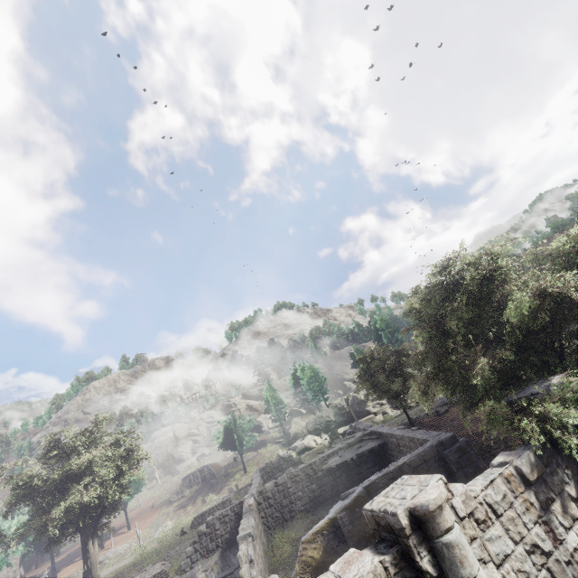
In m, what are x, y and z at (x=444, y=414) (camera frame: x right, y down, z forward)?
(13.52, 10.93, 25.08)

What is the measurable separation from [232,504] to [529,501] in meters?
18.3

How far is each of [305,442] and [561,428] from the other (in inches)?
1615

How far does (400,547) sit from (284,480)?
16.5m

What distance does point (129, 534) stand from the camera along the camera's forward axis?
142 ft

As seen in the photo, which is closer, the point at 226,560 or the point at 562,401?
the point at 562,401

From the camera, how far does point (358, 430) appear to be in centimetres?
2406

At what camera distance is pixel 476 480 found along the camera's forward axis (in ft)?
21.0

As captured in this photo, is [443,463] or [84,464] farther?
[84,464]

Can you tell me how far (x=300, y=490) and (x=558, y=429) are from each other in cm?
1708

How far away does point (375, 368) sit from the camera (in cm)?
2620

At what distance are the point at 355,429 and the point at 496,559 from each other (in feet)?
68.6

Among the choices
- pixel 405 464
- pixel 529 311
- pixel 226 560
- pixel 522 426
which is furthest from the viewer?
pixel 226 560

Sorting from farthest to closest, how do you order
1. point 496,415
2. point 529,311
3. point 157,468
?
point 157,468 → point 529,311 → point 496,415

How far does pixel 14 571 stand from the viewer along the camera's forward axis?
116 feet

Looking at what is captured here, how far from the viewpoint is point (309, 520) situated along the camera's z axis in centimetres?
1745

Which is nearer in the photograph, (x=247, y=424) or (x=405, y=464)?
(x=405, y=464)

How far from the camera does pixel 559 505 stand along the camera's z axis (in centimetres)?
605

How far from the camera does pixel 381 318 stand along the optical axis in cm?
5816

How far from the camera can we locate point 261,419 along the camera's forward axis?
241 ft

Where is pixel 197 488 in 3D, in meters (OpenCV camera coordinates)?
(-15.24, 33.12, 48.06)

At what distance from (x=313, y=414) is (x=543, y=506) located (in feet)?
170

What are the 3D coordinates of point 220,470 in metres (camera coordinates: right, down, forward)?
(-11.68, 31.17, 49.50)
